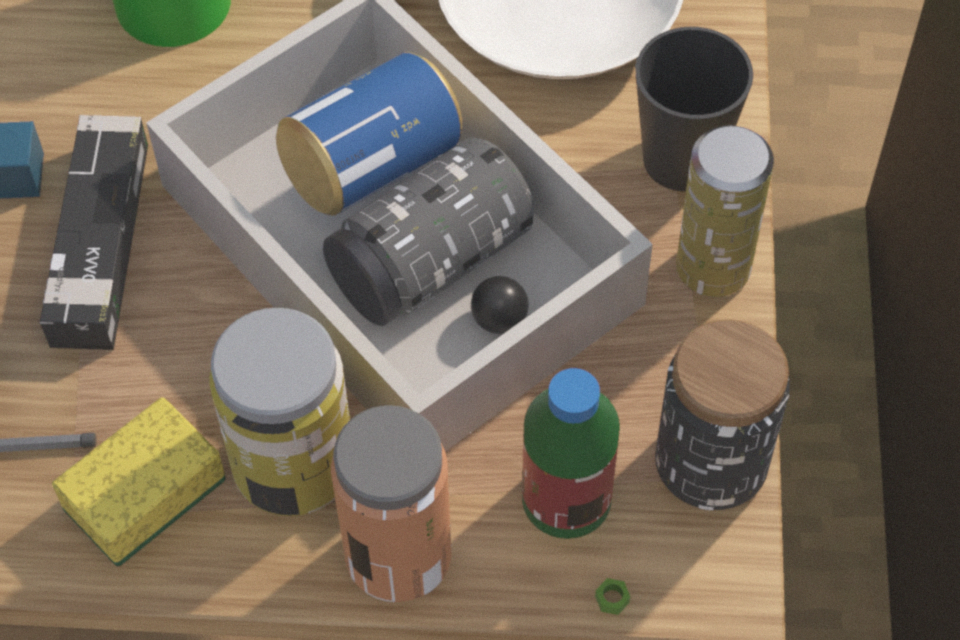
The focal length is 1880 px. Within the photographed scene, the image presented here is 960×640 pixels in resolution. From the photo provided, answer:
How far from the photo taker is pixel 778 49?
2.527 m

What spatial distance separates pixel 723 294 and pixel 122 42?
0.501 m

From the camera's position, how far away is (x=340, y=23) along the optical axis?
4.451ft

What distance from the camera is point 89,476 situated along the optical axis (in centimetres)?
119.8

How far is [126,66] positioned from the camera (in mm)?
1424

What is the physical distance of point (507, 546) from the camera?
3.980 feet

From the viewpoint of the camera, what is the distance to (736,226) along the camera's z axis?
4.046 ft

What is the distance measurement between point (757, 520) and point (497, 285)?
9.15 inches

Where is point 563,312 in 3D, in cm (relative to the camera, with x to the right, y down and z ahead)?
(5.4, -0.5, 122.3)

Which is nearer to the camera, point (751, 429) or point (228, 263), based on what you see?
point (751, 429)

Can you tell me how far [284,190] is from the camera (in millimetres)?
1359

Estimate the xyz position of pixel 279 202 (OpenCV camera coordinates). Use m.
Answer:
(-0.144, -0.085, 1.353)

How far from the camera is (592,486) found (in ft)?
3.798

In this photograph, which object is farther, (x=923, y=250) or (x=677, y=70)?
(x=923, y=250)

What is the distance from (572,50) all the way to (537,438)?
0.402m

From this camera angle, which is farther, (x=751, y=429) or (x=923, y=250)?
(x=923, y=250)

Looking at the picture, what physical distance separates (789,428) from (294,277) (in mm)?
1115
